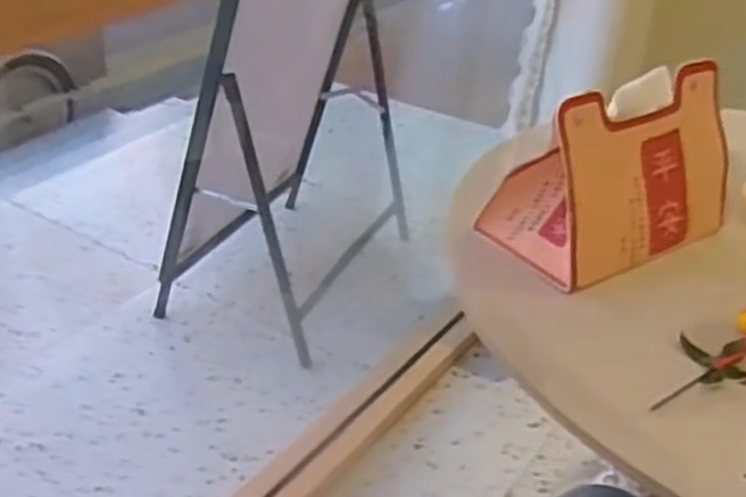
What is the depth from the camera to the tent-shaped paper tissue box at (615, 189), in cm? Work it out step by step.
Opposite edges: (473, 226), (724, 128)
True span across the view ≈ 22.2 cm
Span in the image = √((724 − 473)² + (226 − 128)²) = 269 px
Focal length ≈ 850 px
Depth = focal length × true span / span in the image = 850 × 22.2 / 269 = 70.1 cm
